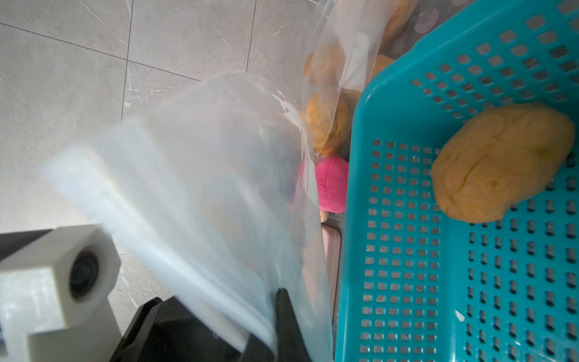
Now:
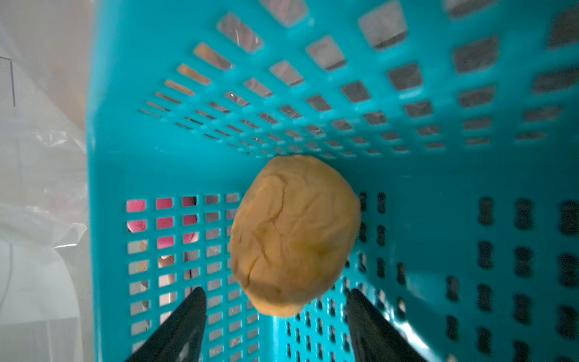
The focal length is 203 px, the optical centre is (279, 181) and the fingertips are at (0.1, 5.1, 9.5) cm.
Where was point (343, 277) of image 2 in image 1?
[545, 199]
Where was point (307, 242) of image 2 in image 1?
[529, 143]
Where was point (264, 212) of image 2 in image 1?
[487, 133]
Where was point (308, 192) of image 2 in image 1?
[531, 114]
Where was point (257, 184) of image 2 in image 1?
[471, 125]
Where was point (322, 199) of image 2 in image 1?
[544, 116]
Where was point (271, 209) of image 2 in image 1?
[495, 130]
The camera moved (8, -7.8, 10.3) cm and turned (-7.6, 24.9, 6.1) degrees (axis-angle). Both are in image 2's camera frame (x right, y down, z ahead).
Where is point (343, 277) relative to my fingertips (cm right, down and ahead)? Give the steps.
In image 1: (545, 199)
Lens distortion: small
Corrected for the turn = (545, 199) rotated by (7.6, -24.9, -6.1) degrees = (386, 155)
Disparity in y = 155 - 277 = -122 px
Pixels from centre = 155 - 181 = -26 px
Depth = (focal length · move down - pixels from centre · move ahead) / disparity = (203 · (-7.8) - (-26) · 10.3) / (-122) = (-1583.4 - (-267.8)) / (-122) = -1315.6 / (-122) = 10.8 cm
Right of the camera ≈ 3.4 cm
Down from the camera ≈ 4.7 cm
Offset = (right, down, depth) - fingertips = (3.4, 4.7, 10.8) - (0.1, 5.1, 9.5) = (3.3, -0.4, 1.3) cm
Between the fingers? maybe
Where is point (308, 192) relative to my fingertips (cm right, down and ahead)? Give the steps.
In image 1: (531, 114)
Lens distortion: small, but non-square pixels can throw off triangulation
Depth ≈ 8.8 cm
Right of the camera = (x - centre x) · depth / focal length = (308 - 279) · 8.8 / 203 = 1.3 cm
Down from the camera = (y - centre y) · depth / focal length = (192 - 181) · 8.8 / 203 = 0.5 cm
Offset = (right, down, depth) - fingertips = (1.3, 0.5, 8.8) - (0.1, 5.1, 9.5) = (1.2, -4.6, -0.7) cm
Between the fingers? no
